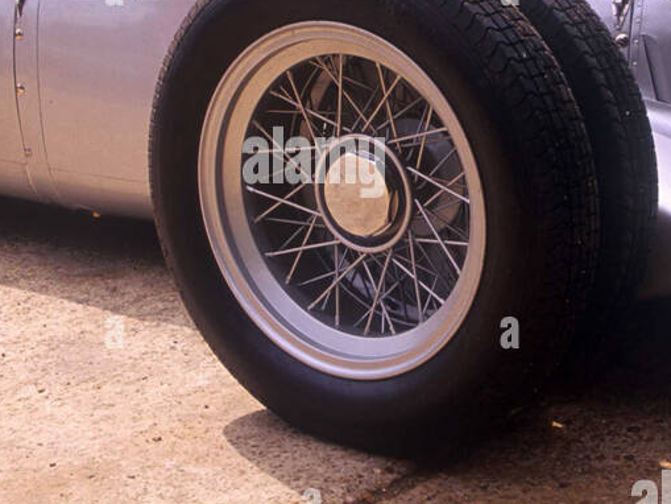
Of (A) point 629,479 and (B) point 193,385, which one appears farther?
(B) point 193,385

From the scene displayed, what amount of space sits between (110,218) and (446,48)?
2.21 m

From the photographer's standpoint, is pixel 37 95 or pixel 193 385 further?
pixel 37 95

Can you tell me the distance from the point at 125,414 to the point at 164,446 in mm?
200

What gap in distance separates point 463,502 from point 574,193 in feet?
1.97

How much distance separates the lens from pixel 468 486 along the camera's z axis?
260cm

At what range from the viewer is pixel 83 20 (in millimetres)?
3709

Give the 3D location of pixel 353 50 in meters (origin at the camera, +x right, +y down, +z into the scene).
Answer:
(0.04, -0.39, 2.67)

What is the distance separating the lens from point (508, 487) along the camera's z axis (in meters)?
2.58

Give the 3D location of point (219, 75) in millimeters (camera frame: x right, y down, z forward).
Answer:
(-236, -358, 2812)

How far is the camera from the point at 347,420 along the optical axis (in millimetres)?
2695

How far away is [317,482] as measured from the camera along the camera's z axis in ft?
8.72

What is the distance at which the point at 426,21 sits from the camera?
8.17 feet

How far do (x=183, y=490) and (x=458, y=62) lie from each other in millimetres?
953

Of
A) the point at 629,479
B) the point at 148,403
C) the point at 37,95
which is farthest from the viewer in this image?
the point at 37,95

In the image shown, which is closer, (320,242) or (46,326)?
(320,242)

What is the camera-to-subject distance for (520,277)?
7.85 feet

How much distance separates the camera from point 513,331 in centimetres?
241

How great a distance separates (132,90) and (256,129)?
817 millimetres

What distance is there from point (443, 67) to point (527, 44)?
0.15 meters

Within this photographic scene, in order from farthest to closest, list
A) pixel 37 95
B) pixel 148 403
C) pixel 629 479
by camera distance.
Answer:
pixel 37 95 > pixel 148 403 > pixel 629 479

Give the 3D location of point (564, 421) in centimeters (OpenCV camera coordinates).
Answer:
(47, 35, 287)

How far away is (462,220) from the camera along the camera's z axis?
9.29 ft
